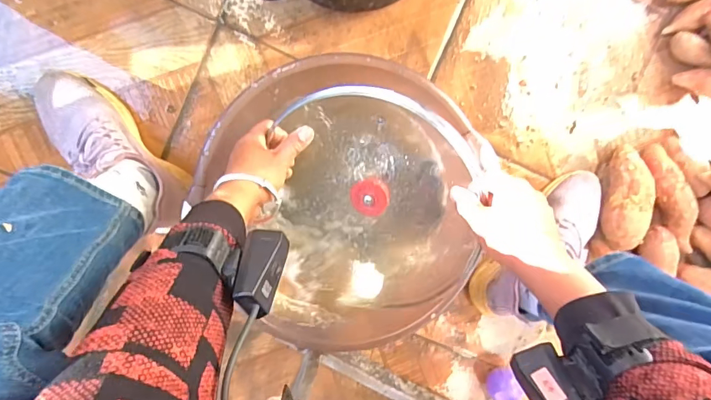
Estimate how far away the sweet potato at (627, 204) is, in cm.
66.6
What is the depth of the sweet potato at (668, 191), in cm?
68.3
